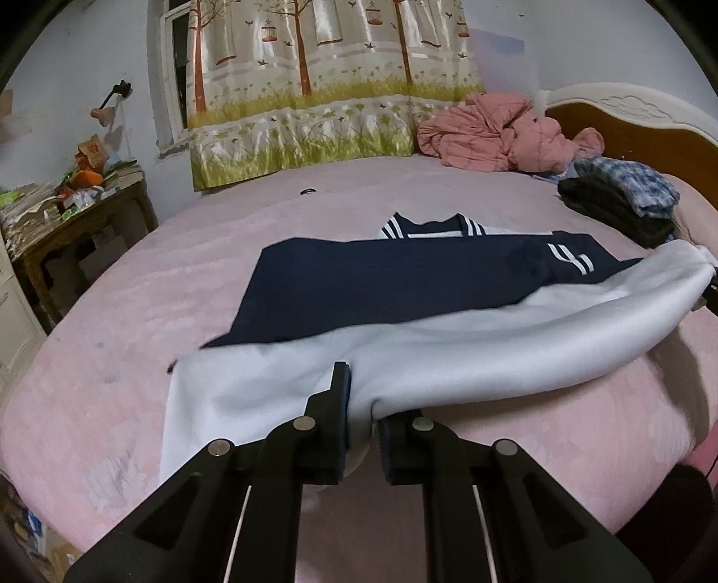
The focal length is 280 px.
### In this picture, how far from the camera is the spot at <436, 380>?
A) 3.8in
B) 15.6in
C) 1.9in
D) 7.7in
A

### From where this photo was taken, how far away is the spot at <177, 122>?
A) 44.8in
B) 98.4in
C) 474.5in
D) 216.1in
A

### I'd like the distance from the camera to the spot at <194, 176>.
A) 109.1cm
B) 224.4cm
A

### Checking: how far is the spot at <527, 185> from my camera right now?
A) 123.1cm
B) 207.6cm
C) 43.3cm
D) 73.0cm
D

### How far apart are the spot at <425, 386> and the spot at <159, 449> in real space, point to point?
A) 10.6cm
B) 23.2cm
B

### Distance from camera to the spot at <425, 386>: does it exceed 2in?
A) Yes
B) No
A

